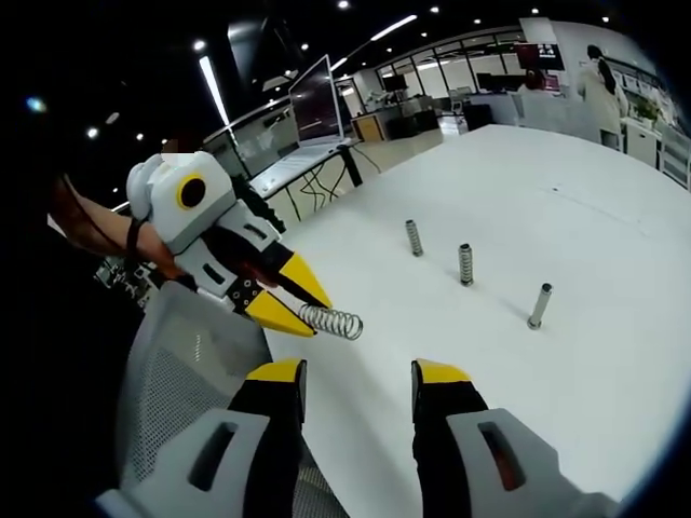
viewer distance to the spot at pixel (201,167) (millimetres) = 131
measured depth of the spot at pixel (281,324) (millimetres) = 143
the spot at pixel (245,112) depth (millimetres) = 4374
